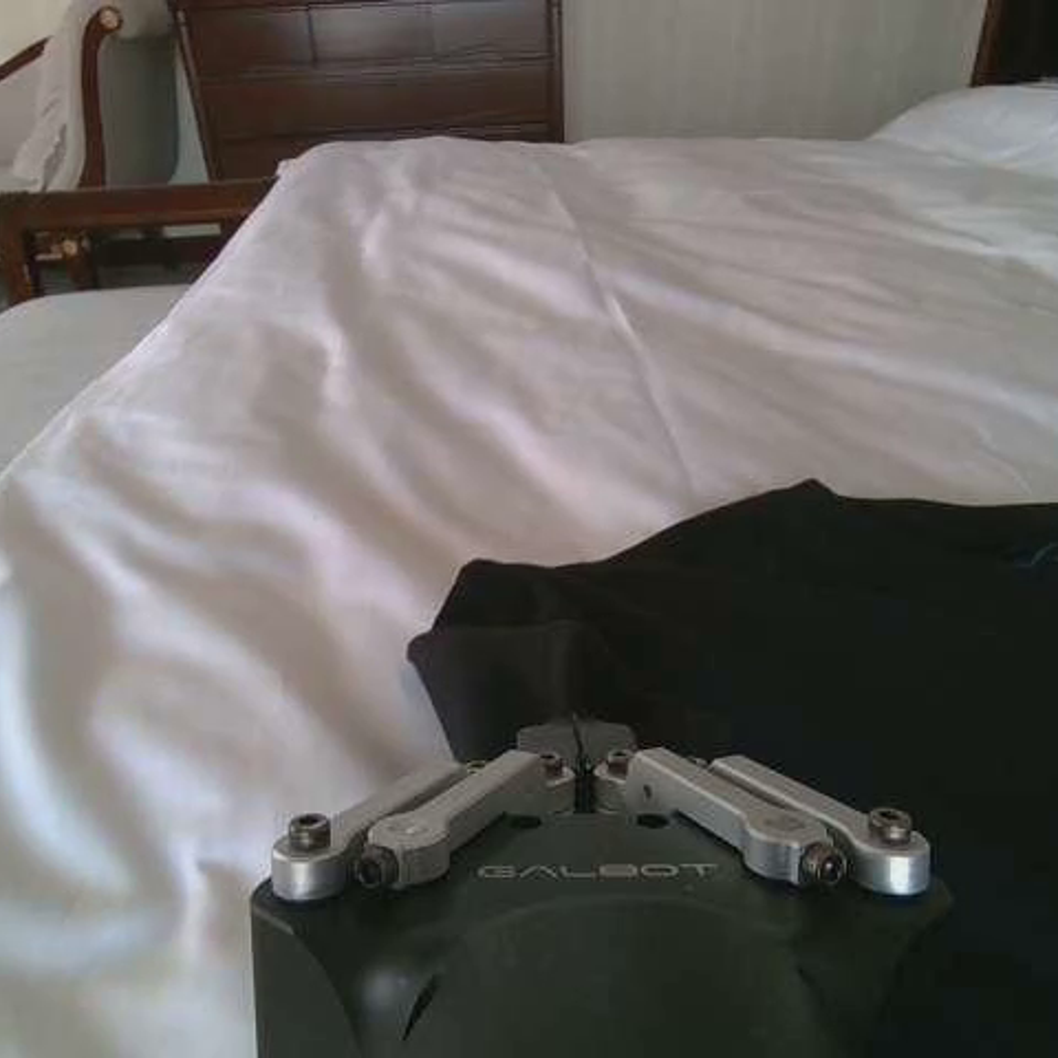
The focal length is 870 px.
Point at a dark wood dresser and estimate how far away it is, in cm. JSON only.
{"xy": [292, 76], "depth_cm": 265.2}
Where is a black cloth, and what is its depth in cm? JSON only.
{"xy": [1001, 673], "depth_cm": 31.4}
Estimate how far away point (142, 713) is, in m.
0.298
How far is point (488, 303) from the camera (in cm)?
68.4
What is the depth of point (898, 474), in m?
0.447
